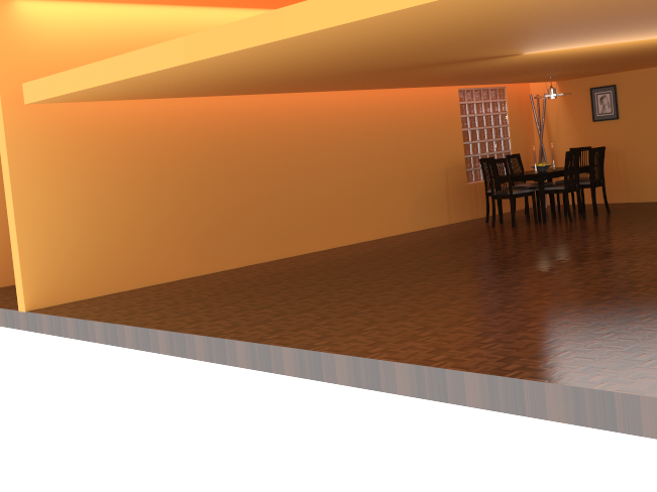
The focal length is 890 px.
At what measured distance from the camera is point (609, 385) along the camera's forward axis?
12.6 feet

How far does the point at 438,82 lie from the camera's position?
987 centimetres

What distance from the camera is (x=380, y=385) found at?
4657mm

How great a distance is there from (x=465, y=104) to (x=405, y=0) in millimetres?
7814

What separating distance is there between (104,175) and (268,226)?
2.04 meters

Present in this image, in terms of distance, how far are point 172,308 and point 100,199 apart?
1.61 m

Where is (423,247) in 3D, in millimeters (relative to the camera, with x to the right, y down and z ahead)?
(968, 12, 9317)

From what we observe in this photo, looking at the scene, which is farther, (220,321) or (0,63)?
(0,63)

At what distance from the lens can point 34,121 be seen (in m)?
7.48

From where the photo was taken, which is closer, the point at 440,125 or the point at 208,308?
the point at 208,308

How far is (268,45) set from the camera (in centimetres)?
500

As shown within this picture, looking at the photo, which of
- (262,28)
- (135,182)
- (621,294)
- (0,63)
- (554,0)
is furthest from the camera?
(135,182)

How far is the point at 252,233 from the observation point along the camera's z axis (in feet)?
30.3

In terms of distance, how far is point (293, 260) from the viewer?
9.26 meters

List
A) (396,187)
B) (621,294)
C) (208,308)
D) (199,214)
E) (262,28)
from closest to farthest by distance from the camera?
(262,28) → (621,294) → (208,308) → (199,214) → (396,187)

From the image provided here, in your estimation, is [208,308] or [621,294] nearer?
[621,294]

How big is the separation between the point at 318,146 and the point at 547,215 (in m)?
3.34

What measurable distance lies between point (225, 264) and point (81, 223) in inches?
66.5

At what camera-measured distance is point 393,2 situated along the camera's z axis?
4.23 metres

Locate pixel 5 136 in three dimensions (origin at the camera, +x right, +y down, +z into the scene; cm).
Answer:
(-271, -91, 729)

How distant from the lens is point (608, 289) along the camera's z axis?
601 cm

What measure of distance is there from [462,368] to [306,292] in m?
2.85

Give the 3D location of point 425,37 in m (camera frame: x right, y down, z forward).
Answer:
(0.59, -1.27, 5.48)
